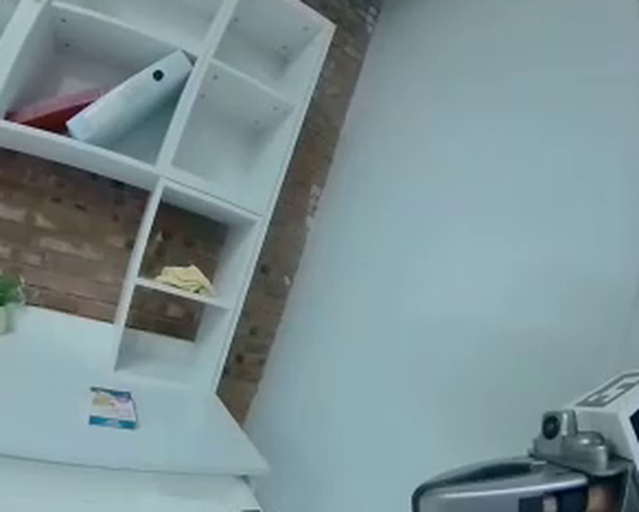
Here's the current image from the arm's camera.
- Which lies at the greater depth: the spot at pixel column 108, row 195 or the spot at pixel column 42, row 436? Tell me briefly.
- The spot at pixel column 108, row 195, by depth.
- Estimate depth: the spot at pixel column 359, row 467. Tell me briefly.
- Around 73 centimeters.
- Compared with the spot at pixel column 405, row 449, is the spot at pixel column 211, row 156 closer to the camera?
- nope
- Tell me the distance from the viewpoint to the spot at pixel column 156, row 57. Tell me briefly.
- Looks like 80 centimeters.
- The spot at pixel column 294, row 504 is how far from the camera? Answer in a sentence.
- It's about 84 centimeters away.
